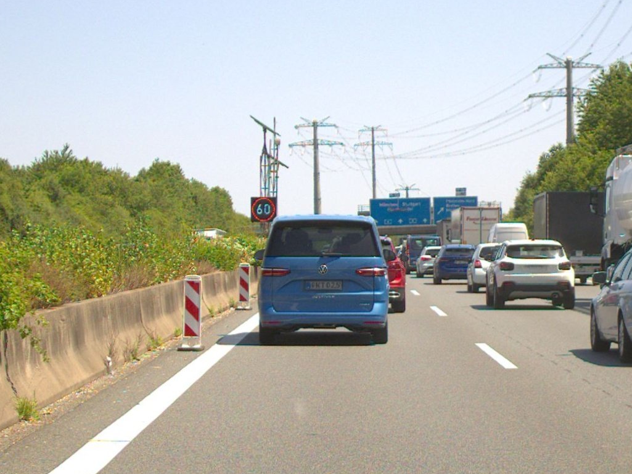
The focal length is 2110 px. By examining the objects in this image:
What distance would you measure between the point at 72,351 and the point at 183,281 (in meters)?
13.2

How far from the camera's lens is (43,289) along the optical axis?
20184 mm

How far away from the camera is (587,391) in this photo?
68.8 ft

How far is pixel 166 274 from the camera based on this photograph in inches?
1225

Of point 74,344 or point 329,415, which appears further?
point 74,344

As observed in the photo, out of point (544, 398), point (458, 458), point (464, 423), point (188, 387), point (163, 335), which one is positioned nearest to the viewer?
point (458, 458)

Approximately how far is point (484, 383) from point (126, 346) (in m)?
4.82

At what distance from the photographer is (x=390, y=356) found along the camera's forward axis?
27.1 meters

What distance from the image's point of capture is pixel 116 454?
48.5ft

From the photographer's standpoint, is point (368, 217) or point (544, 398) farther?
point (368, 217)

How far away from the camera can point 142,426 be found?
55.5ft

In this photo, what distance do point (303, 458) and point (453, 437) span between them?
1.88 m

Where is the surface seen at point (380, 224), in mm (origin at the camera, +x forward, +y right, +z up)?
(30006, 921, 181)

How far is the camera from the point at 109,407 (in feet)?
62.2

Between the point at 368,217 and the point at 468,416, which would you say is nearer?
the point at 468,416

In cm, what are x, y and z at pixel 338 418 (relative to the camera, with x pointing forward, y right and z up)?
(1785, 19, -153)

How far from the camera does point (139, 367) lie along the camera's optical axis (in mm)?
24563

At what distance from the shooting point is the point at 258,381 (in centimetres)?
2243

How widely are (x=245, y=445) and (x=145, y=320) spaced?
40.0ft

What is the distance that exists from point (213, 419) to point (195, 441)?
6.32 ft

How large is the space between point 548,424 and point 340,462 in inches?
137

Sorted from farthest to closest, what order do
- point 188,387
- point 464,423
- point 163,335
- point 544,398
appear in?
1. point 163,335
2. point 188,387
3. point 544,398
4. point 464,423

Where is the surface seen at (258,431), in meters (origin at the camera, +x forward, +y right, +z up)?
(16.46, -0.45, -1.51)
